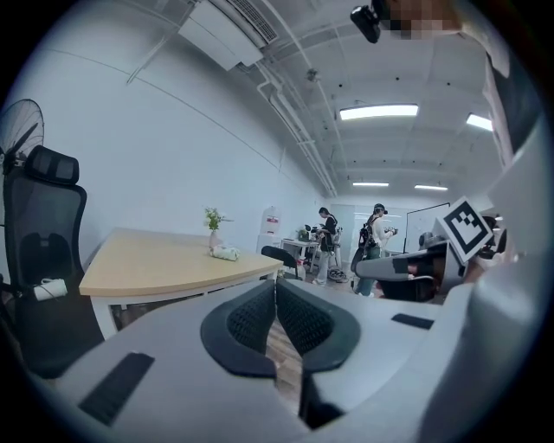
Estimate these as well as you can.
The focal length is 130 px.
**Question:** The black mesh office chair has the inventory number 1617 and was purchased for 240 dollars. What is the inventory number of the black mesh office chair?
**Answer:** The inventory number of the black mesh office chair is 1617.

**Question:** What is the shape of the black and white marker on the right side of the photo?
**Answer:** The black and white marker is square.

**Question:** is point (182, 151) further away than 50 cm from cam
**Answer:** yes

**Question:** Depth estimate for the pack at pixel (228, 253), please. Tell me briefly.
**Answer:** From the lens, the pack at pixel (228, 253) is about 71.9 cm away.

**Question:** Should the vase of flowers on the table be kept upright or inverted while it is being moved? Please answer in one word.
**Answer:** Upright.

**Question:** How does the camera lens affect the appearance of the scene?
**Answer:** The wide-angle lens distorts the scene, curving straight lines and darkening the corners.

